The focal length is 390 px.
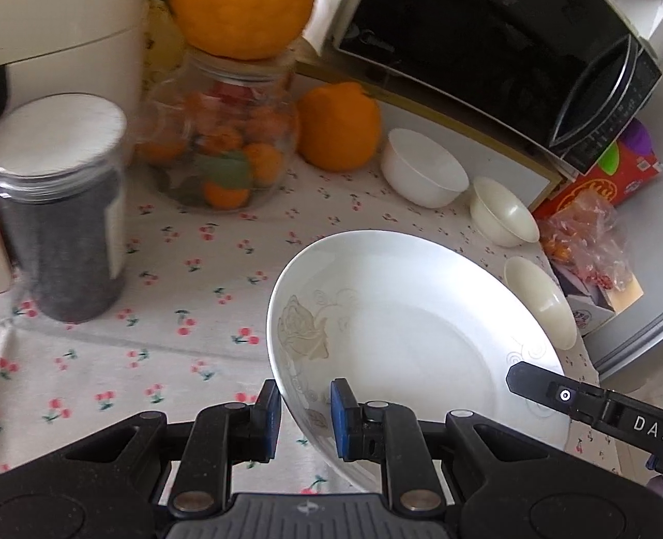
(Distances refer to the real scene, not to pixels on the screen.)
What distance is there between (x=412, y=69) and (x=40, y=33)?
350 millimetres

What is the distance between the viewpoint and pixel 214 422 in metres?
0.087

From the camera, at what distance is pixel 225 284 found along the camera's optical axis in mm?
259

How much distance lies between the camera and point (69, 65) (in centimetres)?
14.8

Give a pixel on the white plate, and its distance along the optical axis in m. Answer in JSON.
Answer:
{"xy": [418, 341], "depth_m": 0.201}

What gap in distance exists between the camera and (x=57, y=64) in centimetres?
14.2

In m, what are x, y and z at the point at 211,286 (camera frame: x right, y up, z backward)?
(-0.082, -0.011, -0.254)

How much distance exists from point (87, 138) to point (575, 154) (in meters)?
0.587

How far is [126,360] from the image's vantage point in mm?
198

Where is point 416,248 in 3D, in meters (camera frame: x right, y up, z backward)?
(0.049, 0.013, -0.218)

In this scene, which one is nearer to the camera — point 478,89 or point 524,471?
point 524,471

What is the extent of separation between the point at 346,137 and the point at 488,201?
0.239 meters

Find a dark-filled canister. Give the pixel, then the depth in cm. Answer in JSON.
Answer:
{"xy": [61, 206], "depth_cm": 13.8}

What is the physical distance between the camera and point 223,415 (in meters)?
0.091

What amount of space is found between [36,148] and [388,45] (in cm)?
33.6

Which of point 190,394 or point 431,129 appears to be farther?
point 431,129

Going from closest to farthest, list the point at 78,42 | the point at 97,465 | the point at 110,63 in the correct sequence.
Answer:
the point at 97,465, the point at 78,42, the point at 110,63

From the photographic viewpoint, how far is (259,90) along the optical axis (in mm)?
252

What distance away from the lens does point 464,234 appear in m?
0.444
